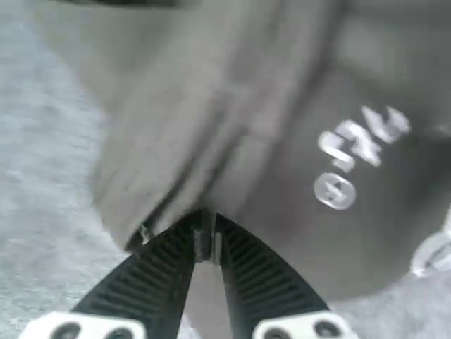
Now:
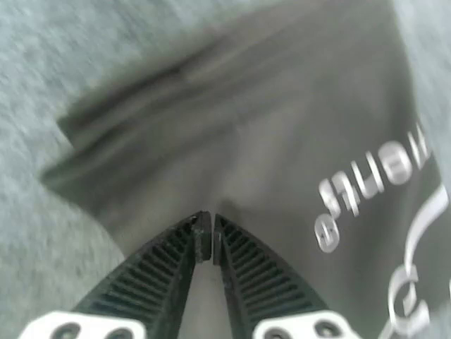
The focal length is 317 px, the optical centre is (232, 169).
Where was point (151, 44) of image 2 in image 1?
out of view
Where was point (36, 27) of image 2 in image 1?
out of view
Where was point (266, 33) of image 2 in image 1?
out of view
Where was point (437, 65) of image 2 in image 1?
out of view
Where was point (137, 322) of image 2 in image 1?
on the gripper
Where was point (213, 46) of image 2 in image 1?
out of view
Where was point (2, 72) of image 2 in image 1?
out of view
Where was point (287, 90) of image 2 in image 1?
out of view
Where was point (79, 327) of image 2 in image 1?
on the gripper
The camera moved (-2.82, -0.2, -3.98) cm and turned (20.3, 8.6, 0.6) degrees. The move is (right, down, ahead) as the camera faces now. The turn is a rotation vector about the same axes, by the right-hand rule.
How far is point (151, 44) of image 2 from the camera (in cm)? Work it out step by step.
In image 1: out of view, so can't triangulate
Depth by eye: about 14.4 cm
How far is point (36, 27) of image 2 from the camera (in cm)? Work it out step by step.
In image 1: out of view, so can't triangulate
Depth by eye: about 14.0 cm
